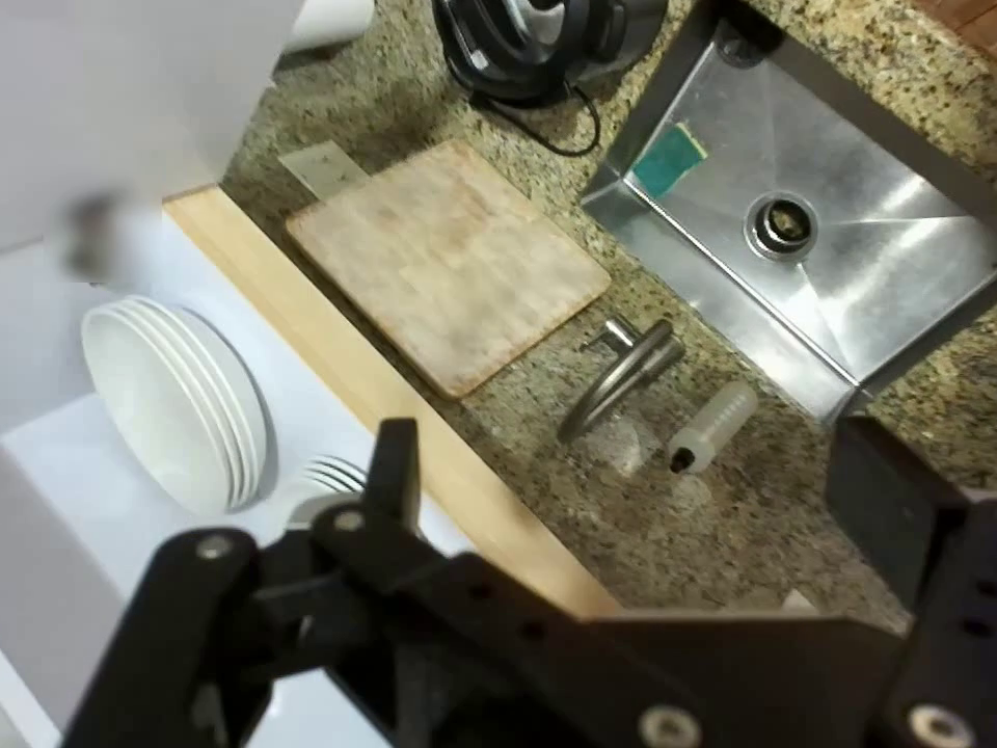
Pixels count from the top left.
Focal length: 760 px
Operator: How far away from the viewer does the soap bottle @ <716, 424> sit?
Robot: 42.8 in
Operator: Work out how far the sink @ <857, 281> is from the cutting board @ <446, 266>.
Robot: 24.3 in
Operator: I'm curious how wide the cutting board @ <446, 266> is.
Robot: 14.8 in
